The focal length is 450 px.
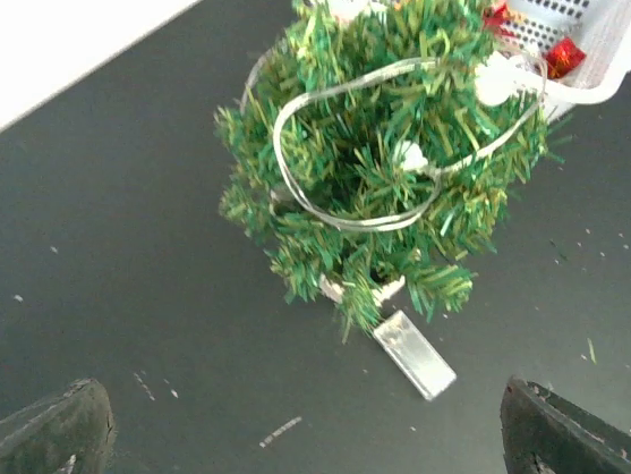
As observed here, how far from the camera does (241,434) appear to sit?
0.38 metres

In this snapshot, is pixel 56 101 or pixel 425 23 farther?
pixel 56 101

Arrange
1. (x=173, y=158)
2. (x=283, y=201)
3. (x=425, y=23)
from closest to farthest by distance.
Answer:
(x=425, y=23) → (x=283, y=201) → (x=173, y=158)

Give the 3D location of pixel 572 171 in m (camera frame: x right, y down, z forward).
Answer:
(0.283, -0.071, 0.495)

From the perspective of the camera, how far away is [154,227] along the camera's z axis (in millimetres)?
469

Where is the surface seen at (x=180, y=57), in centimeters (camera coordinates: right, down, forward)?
(-17.2, -22.9, 57.0)

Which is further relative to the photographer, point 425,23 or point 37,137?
point 37,137

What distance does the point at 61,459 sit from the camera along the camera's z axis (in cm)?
7.6

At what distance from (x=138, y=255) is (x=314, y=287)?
10.35 inches

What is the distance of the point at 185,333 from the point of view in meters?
0.42

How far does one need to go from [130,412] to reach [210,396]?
0.07 meters

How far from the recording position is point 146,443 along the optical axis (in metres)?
0.38

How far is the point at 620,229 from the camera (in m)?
0.47

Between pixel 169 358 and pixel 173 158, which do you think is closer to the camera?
pixel 169 358

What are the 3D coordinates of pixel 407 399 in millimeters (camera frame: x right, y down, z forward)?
(82, 145, 394)

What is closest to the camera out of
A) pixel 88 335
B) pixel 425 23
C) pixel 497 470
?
pixel 425 23

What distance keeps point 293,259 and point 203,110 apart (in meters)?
0.34

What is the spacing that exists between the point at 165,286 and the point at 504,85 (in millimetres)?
359

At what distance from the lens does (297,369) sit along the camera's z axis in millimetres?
406

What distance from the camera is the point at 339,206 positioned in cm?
24.3

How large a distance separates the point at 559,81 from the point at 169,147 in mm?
456

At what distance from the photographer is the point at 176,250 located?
18.01 inches

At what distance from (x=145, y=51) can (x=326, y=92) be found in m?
0.48
